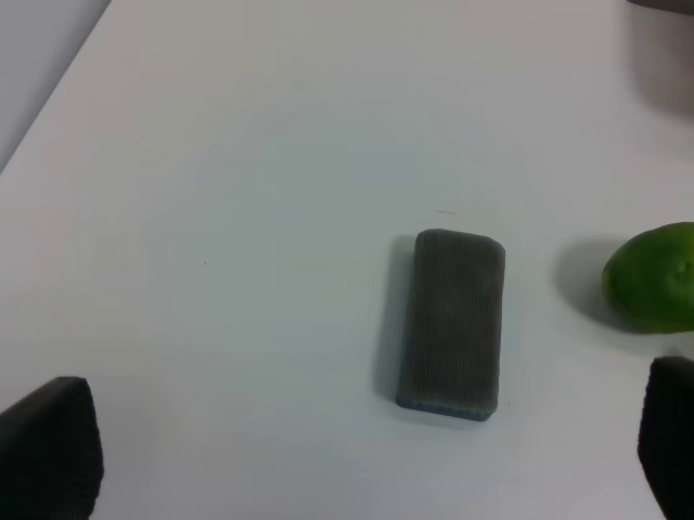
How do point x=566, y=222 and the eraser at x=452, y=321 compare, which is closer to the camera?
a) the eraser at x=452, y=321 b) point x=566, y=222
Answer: a
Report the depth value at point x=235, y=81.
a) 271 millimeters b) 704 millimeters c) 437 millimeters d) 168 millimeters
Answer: c
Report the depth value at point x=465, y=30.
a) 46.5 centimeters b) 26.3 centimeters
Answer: a
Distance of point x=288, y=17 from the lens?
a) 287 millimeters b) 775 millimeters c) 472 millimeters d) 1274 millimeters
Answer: c
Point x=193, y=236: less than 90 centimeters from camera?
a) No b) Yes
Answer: b
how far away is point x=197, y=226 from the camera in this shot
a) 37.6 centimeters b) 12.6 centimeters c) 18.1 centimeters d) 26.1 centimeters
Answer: a
